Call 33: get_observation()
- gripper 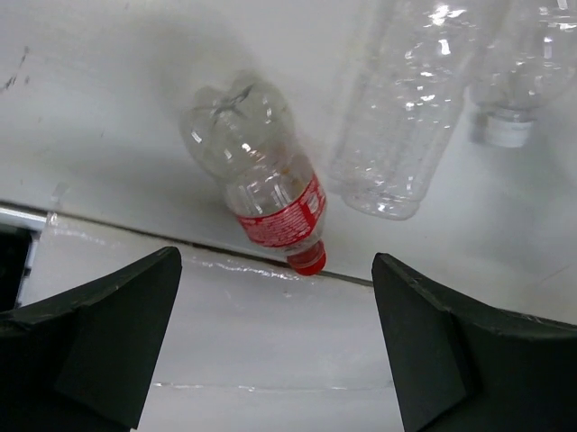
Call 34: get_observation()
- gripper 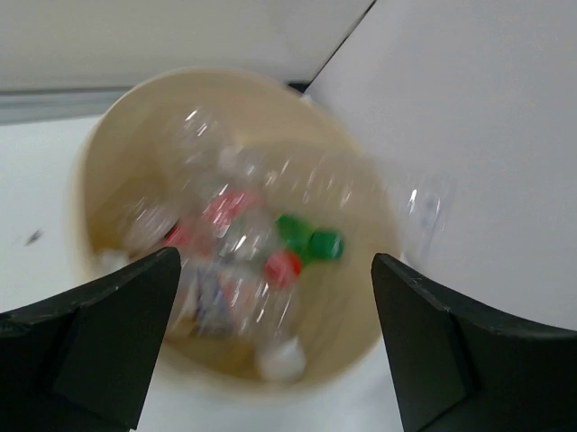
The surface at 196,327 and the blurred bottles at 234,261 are 6.1 cm apart.
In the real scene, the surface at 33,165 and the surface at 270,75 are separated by 42.3 cm, point to point.
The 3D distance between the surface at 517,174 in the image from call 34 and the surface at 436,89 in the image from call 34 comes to 18.0 cm.
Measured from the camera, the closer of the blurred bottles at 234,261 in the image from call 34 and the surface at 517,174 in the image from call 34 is the blurred bottles at 234,261 in the image from call 34.
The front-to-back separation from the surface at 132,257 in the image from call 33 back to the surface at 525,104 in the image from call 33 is 6.8 cm.
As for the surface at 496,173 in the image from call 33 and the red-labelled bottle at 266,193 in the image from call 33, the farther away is the surface at 496,173 in the image from call 33.
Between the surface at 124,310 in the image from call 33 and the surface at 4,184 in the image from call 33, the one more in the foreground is the surface at 124,310 in the image from call 33.
